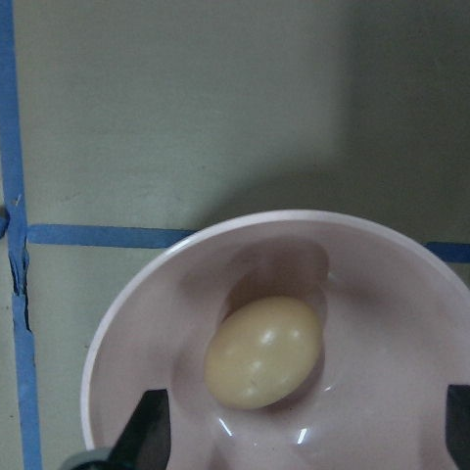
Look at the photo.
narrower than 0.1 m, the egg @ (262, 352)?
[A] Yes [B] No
A
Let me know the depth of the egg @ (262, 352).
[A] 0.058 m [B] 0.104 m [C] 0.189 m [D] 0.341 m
C
